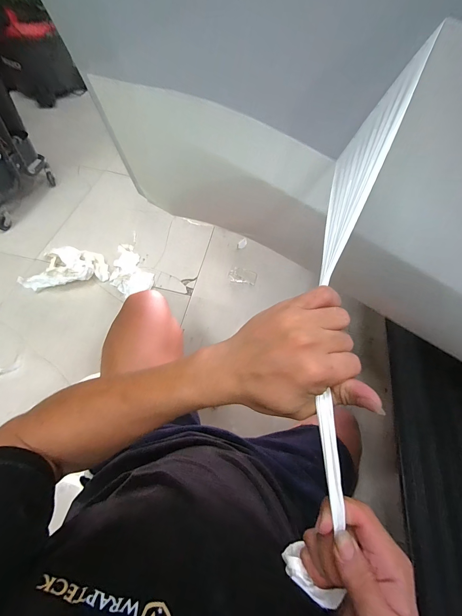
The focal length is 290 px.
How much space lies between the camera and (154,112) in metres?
0.477

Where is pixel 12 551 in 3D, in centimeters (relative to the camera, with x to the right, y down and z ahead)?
(-17.2, 19.2, 22.5)

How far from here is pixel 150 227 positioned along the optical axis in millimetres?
1255

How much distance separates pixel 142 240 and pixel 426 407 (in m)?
1.101

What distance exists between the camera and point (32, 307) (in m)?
0.970

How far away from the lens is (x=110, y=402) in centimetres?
27.1

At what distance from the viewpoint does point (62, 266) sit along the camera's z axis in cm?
104.7

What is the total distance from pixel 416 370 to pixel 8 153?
4.728 feet

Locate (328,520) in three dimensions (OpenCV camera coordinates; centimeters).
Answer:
(7.4, 16.3, 21.8)

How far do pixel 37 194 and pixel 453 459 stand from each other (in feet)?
5.359

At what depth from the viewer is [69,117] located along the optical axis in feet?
5.145

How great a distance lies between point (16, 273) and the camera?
1.028 m

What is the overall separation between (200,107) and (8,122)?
97.6cm

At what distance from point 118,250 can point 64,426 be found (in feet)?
3.227

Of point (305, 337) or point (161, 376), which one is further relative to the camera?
point (161, 376)

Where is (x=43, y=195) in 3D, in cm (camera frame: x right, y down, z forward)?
(-82.9, -49.5, 126.0)

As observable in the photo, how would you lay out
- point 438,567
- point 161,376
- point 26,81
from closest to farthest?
point 161,376
point 438,567
point 26,81

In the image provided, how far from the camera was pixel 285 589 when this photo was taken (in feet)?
0.905

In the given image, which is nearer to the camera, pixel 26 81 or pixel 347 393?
pixel 347 393

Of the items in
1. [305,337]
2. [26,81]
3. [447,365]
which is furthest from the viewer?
[26,81]

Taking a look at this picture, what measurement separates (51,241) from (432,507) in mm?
1350

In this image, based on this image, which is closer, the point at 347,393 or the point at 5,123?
the point at 347,393

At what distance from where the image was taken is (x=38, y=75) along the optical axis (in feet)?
5.167
